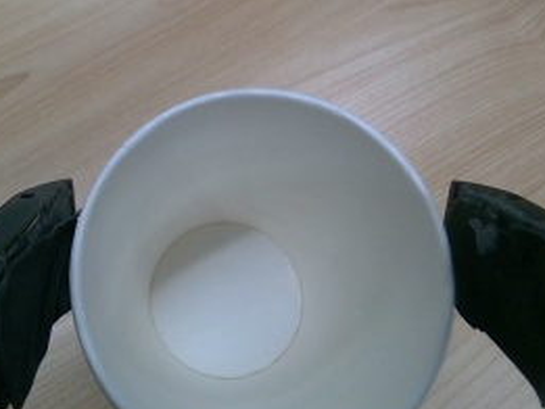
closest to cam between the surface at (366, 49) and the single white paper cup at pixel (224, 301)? the single white paper cup at pixel (224, 301)
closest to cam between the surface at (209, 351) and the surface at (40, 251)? the surface at (40, 251)
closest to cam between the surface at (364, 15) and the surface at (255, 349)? the surface at (255, 349)
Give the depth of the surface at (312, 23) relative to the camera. 7.9 inches
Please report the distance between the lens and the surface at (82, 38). 7.0 inches
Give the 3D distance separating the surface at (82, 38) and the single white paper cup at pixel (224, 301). 4.8 inches
